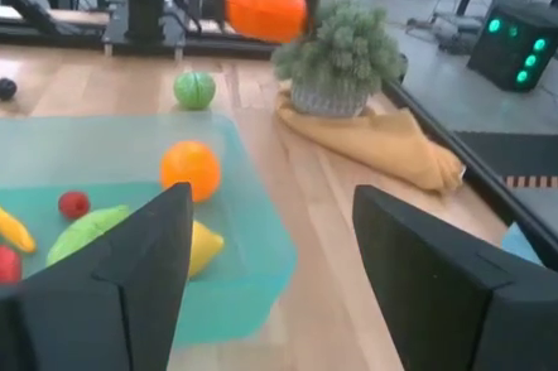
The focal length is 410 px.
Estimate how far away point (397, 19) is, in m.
4.113
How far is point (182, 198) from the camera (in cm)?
9.6
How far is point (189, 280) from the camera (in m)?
0.296
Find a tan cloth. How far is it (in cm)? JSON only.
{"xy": [379, 139], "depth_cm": 45.3}
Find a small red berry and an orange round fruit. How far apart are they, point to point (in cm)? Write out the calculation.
Small red berry: at (73, 201), depth ≈ 33.1 cm
Orange round fruit: at (188, 164), depth ≈ 34.3 cm
Difference across the image ≈ 9.7 cm
Depth difference = 34.3 − 33.1 = 1.2 cm
Distance = √(difference across the image² + depth difference²) = √(9.7² + 1.2²) = 9.8 cm
